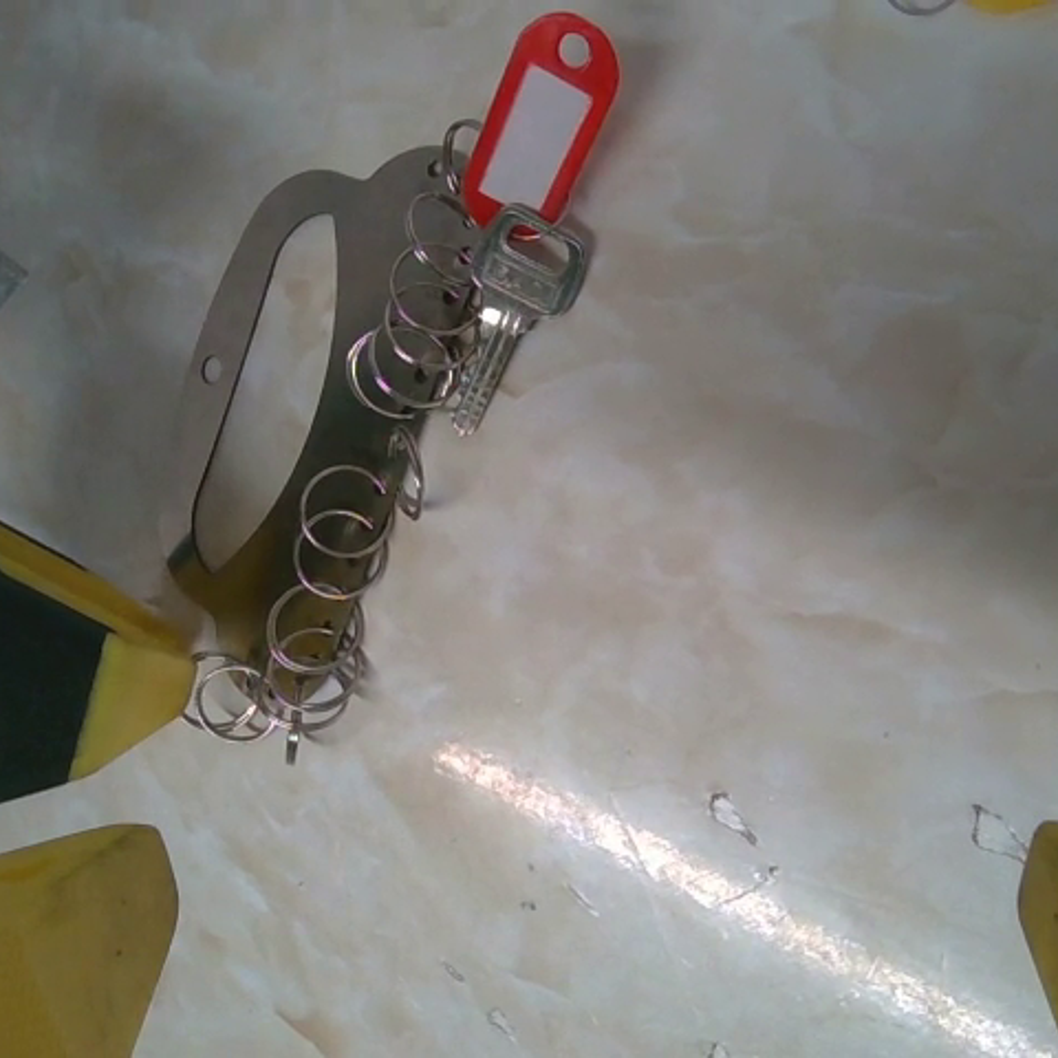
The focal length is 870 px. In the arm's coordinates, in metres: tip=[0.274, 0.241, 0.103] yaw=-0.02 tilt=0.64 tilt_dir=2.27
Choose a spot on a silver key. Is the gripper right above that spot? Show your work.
Silver key: pixel (516, 298)
Spot straight below the gripper: (797, 717)
Offset right in the picture ≈ -0.061 m
Offset up in the picture ≈ 0.092 m
Picture right, in the arm's axes = (cos(yaw), sin(yaw)) = (cos(-0.02), sin(-0.02)) = (1.000, -0.020)
Picture up, in the arm's axes = (-sin(yaw), cos(yaw)) = (0.020, 1.000)
Move = offset right × picture right + offset up × picture up = -0.061 × (1.000, -0.020) + 0.092 × (0.020, 1.000) = (-0.059, 0.093) m
Target = tip + move = (0.274, 0.241) + (-0.059, 0.093) = (0.215, 0.334) m
Distance to move = √((-0.059)² + 0.093²) = 0.110 m
Lined up (within 0.02 m)? 0.110 ≥ 0.02, so no
